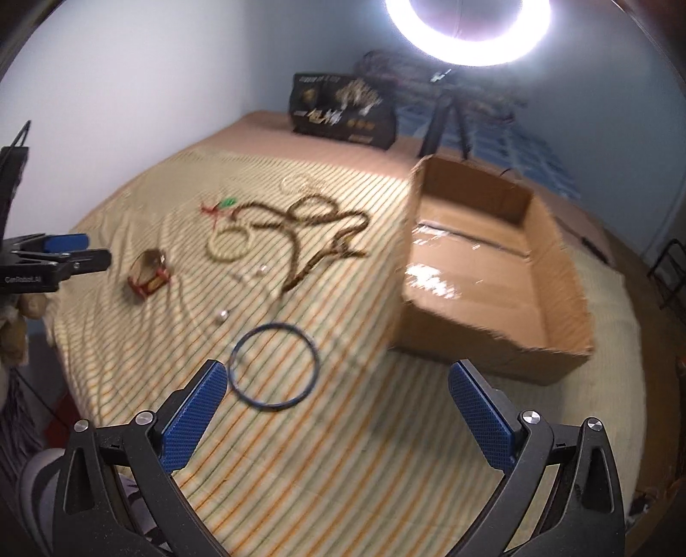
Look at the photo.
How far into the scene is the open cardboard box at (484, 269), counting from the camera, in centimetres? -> 24.9 cm.
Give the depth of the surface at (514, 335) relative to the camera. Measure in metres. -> 0.194 m.
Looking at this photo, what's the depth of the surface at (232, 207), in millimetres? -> 323 mm.
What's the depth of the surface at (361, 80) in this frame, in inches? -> 15.4 in.
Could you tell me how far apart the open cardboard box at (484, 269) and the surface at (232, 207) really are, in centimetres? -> 31.8 cm.
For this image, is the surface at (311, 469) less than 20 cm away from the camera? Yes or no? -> Yes.
